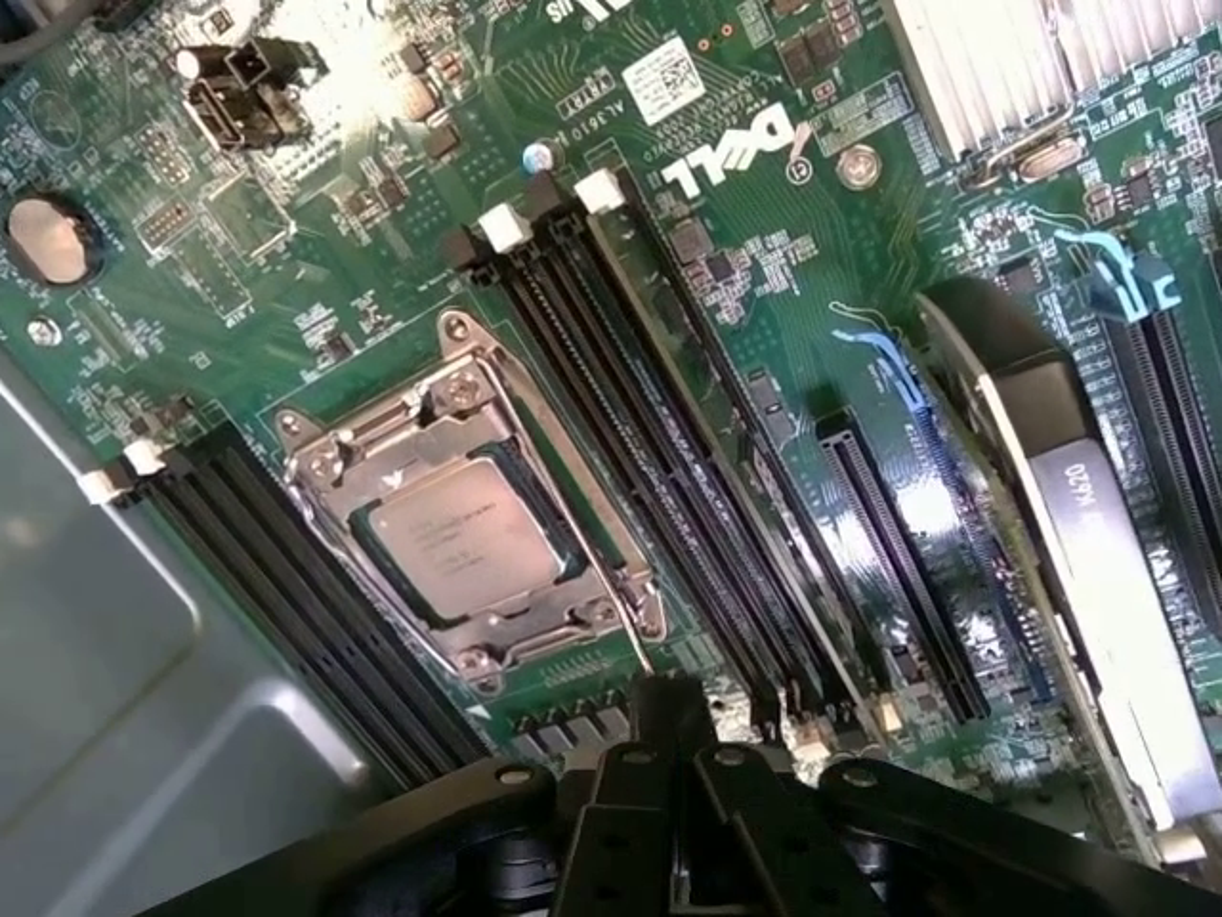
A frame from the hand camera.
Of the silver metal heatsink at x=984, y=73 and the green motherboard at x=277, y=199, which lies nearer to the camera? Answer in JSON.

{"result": "silver metal heatsink"}

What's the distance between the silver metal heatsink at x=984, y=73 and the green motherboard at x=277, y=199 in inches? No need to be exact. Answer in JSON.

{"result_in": 6}

